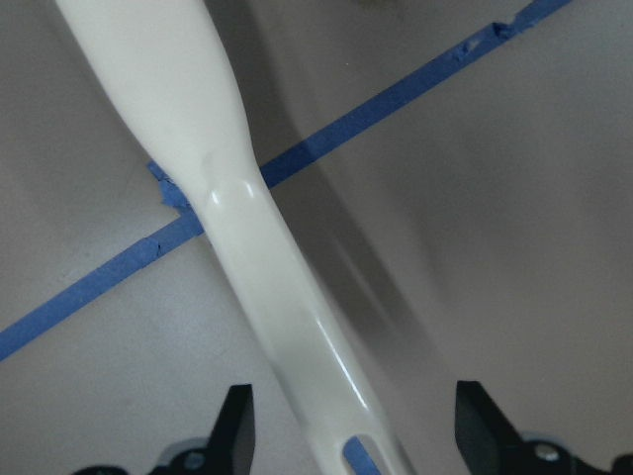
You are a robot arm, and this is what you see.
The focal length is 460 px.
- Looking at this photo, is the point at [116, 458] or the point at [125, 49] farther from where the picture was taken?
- The point at [116, 458].
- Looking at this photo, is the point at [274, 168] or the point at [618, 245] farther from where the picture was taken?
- The point at [618, 245].
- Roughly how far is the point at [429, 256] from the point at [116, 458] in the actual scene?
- 0.167 metres.
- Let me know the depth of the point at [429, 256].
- 0.212 metres.
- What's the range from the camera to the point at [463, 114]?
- 0.205 metres.
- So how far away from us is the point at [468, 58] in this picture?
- 0.201 metres.
